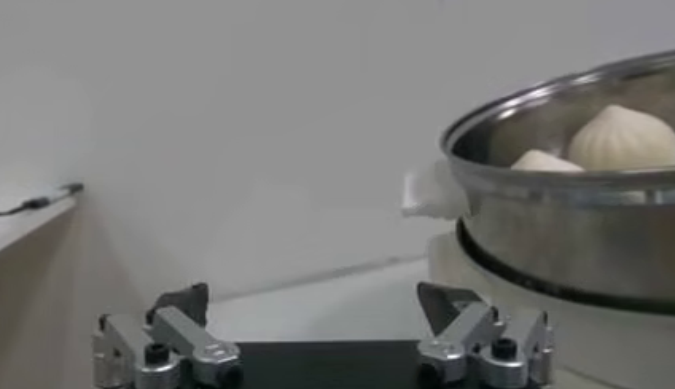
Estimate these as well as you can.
Report the point-to-point distance between point 298,166 and the steamer @ 632,216. Tell me briefly.
About 48.7 centimetres, straight-line.

distance from camera to the steamer @ 632,216? Answer in a sentence.
It's about 25.5 centimetres away.

Point 669,263 — depth? Tell me briefly.
Roughly 25.6 centimetres from the viewpoint.

